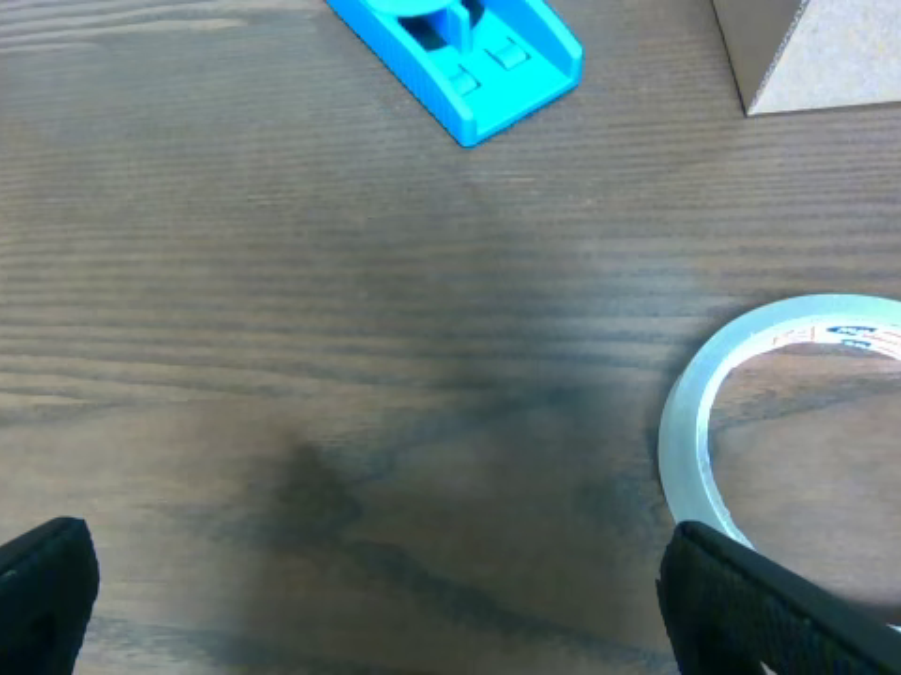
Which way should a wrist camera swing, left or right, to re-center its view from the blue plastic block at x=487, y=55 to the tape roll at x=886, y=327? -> right
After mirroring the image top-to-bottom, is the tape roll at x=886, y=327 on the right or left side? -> right
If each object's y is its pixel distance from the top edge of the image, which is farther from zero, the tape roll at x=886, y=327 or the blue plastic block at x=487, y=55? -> the tape roll
